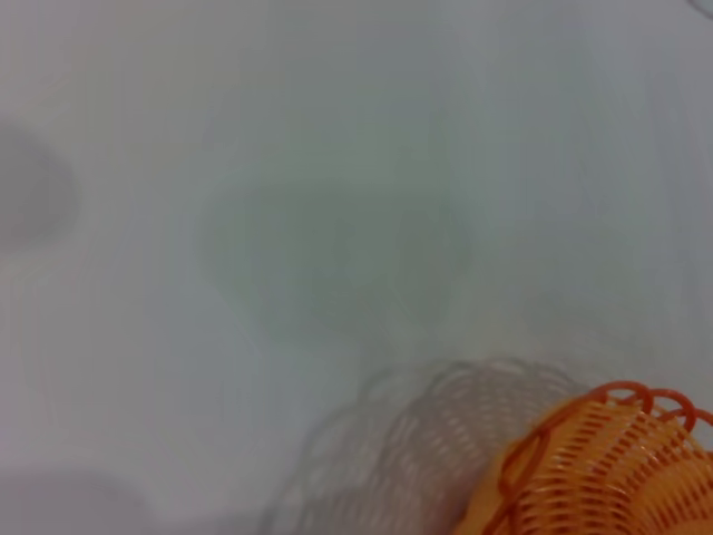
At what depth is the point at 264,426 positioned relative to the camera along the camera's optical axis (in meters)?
0.194

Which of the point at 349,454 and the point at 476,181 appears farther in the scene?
the point at 476,181

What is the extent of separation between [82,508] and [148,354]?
0.039 m

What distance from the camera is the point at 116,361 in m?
0.171

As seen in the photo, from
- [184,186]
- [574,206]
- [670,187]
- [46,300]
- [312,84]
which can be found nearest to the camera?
[46,300]

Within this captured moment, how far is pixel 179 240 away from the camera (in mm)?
188

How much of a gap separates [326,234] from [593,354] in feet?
0.513

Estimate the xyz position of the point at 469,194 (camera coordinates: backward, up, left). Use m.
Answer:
(-0.276, 0.031, -0.049)

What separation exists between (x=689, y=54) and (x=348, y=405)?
38.4 cm

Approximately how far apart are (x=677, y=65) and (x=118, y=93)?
38.6cm

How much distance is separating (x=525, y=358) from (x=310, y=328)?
11.0cm

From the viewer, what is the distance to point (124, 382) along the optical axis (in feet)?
0.563

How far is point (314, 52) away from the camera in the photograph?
236 millimetres

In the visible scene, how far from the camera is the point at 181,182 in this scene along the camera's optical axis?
192 millimetres

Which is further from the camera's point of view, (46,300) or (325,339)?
(325,339)

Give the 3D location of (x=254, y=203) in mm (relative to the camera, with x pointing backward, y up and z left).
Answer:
(-207, 21, 29)

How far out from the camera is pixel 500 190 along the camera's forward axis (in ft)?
0.953

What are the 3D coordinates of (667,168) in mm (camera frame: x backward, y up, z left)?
(-402, 60, -187)

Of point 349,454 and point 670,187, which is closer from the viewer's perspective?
point 349,454

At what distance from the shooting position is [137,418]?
0.172 meters

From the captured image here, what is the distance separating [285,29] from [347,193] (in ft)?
0.191

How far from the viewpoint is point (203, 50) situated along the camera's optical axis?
20.6 centimetres

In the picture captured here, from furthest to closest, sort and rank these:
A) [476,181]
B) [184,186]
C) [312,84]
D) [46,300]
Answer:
[476,181] → [312,84] → [184,186] → [46,300]
